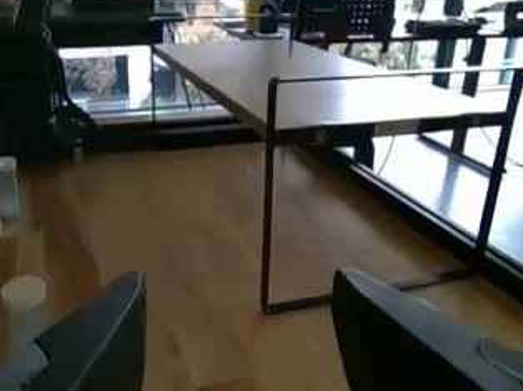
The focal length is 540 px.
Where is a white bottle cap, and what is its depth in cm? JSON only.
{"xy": [25, 290], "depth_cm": 33.6}
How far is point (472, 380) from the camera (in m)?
0.063
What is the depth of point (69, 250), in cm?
50.3
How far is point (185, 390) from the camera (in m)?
0.342
